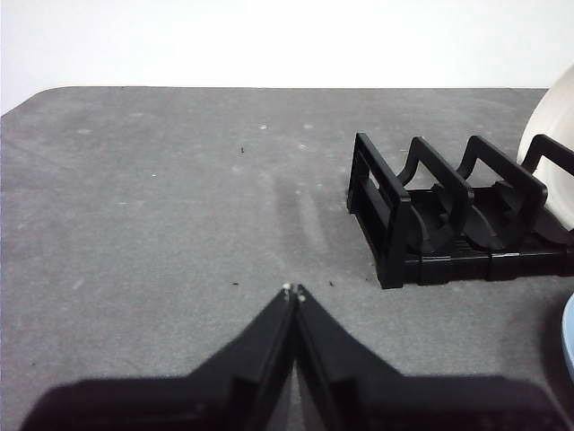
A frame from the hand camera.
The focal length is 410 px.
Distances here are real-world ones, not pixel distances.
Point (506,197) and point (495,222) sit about 46 millimetres from each other.
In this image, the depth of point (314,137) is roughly 543 millimetres.
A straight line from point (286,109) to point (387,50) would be 242 millimetres long.
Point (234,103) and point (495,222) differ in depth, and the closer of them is point (495,222).
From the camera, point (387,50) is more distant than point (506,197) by 344 millimetres.
